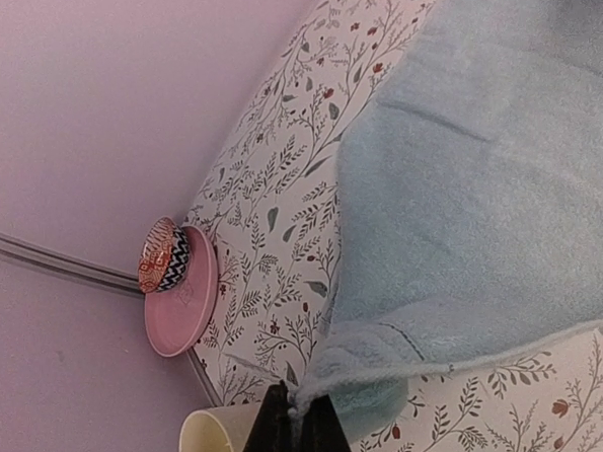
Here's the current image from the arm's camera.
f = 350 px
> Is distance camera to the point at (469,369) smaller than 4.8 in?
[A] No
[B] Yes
[A]
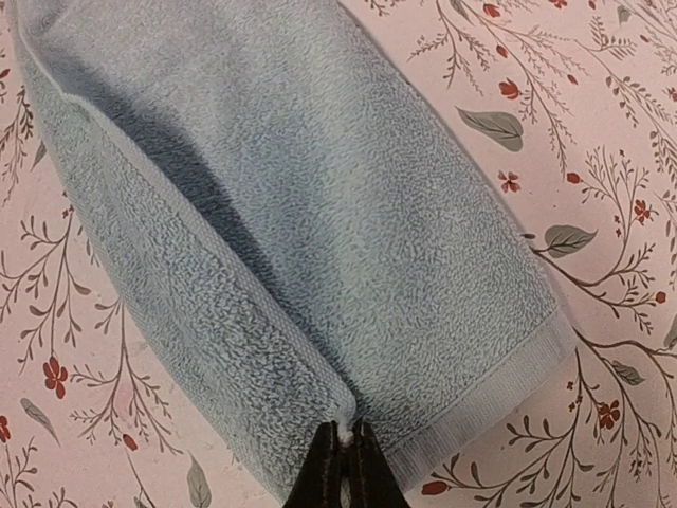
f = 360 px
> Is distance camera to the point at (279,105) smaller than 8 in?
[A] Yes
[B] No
[A]
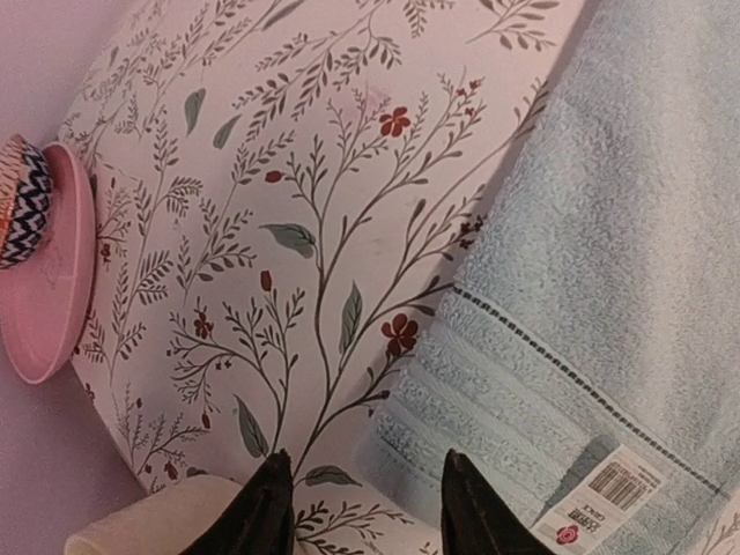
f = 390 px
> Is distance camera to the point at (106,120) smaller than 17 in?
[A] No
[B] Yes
[B]
